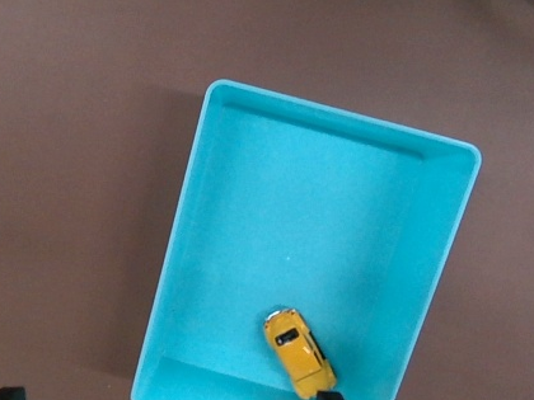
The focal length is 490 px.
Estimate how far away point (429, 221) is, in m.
0.47
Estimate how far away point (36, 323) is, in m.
0.57
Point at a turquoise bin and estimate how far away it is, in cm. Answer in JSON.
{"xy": [322, 211], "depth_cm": 53.1}
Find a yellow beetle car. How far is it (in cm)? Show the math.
Position in the image: (287, 334)
Edge pixels: (281, 362), (316, 342)
Apparent span = √((316 − 281)² + (362 − 342)²) = 40 px
Real span ≈ 4.4 cm
Distance = focal length × real span / apparent span = 490 × 4.4 / 40 = 53.9 cm
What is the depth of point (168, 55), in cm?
51.3
